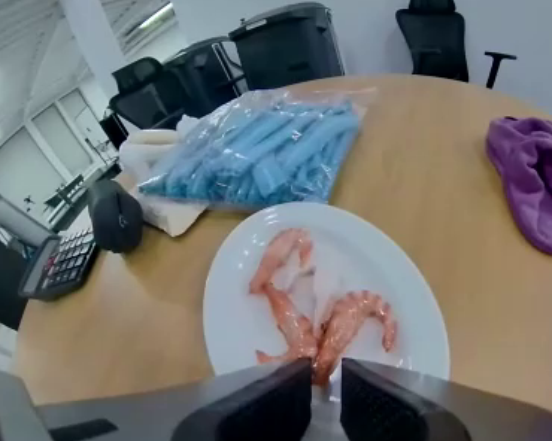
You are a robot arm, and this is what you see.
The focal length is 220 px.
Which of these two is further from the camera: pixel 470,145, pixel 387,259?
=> Pixel 470,145
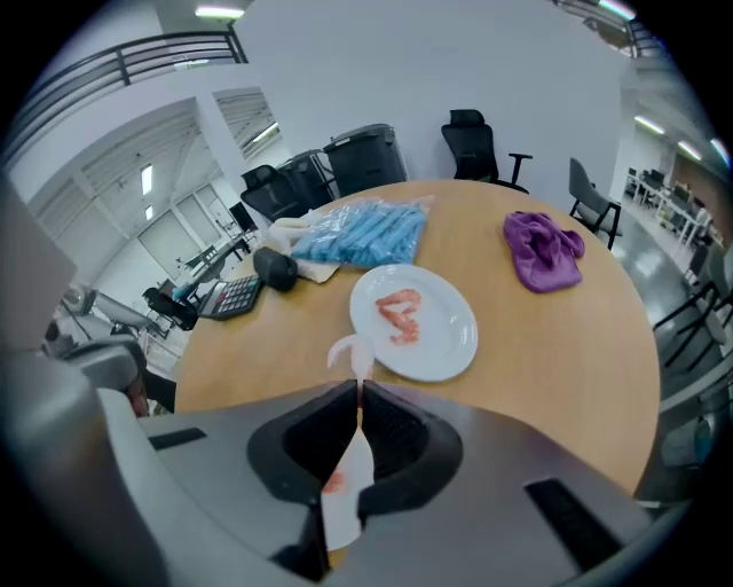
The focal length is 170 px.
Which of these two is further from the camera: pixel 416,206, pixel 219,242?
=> Pixel 219,242
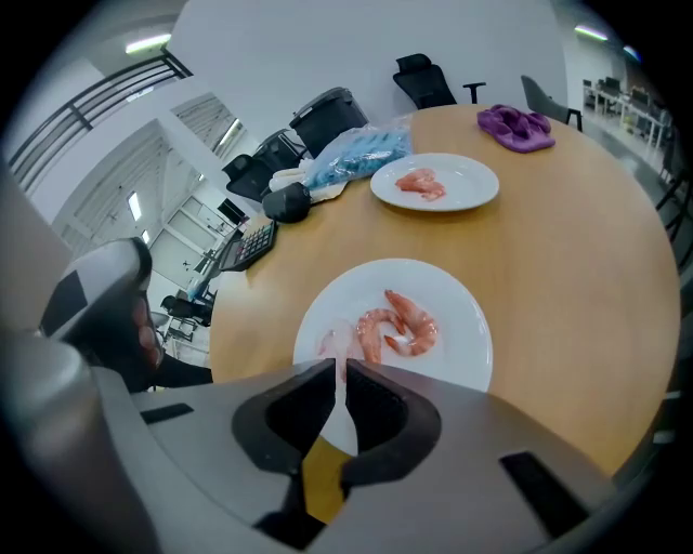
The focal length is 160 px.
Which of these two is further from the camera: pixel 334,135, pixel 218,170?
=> Pixel 218,170
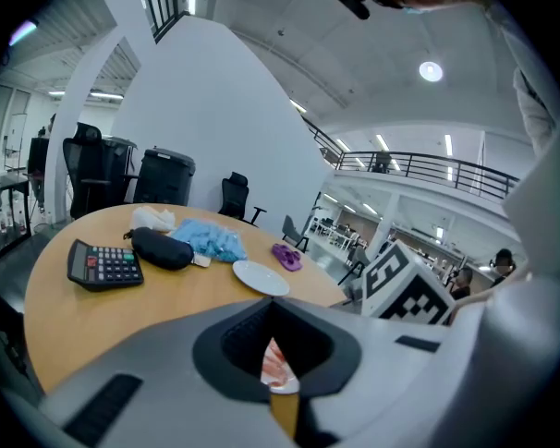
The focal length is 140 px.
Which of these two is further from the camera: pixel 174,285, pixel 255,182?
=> Pixel 255,182
